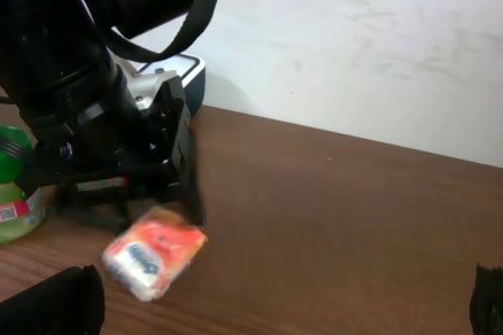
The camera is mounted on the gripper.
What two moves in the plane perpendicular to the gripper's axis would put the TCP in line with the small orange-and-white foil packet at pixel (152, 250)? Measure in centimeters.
Move the gripper 10.3 cm left and 12.6 cm down.
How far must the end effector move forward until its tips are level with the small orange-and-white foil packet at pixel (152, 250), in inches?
Roughly 6.7 in ahead of the tips.
